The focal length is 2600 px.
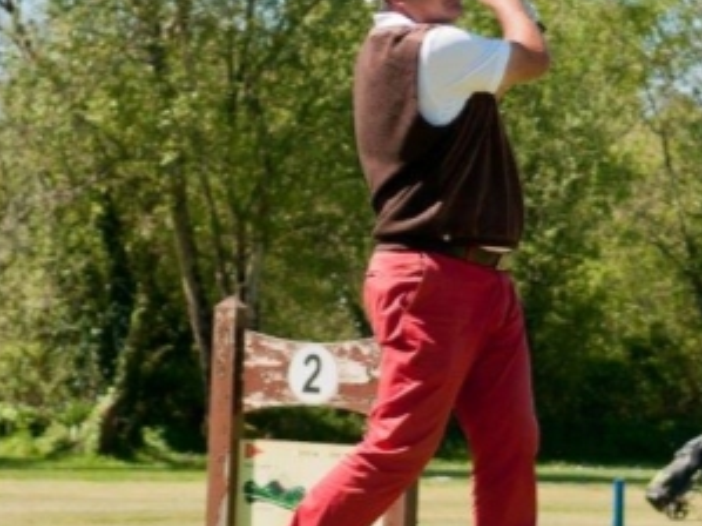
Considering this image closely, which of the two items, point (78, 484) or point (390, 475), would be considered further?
point (78, 484)

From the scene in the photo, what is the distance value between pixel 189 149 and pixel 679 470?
17211 millimetres

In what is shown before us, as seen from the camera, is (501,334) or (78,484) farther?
(78,484)

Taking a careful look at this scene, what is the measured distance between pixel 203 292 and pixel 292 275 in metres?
1.70

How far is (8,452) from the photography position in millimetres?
50170

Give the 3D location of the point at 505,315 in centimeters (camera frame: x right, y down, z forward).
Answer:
(55, 19, 924)

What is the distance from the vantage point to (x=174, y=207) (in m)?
46.0

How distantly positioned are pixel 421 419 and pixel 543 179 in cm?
4786

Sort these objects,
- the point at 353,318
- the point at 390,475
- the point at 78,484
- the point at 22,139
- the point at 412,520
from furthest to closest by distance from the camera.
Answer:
1. the point at 353,318
2. the point at 22,139
3. the point at 78,484
4. the point at 412,520
5. the point at 390,475

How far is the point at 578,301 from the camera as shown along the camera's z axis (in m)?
59.6

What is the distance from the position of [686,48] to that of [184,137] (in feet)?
67.1

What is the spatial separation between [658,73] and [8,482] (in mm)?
27417

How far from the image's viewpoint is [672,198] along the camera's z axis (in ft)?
201

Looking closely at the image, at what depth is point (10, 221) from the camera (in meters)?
47.4

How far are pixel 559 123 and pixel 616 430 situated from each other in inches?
284

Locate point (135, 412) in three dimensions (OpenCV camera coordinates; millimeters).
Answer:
(-4153, 2871, 50698)

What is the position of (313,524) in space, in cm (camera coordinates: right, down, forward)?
(-13, 93, 931)

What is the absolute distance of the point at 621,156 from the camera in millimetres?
59224

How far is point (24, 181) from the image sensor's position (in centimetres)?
4612

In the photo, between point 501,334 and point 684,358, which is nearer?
point 501,334

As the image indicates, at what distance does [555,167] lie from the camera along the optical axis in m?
56.8

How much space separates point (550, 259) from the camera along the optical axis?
57.1 m

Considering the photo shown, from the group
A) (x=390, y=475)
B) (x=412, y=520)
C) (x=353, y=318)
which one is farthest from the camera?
(x=353, y=318)
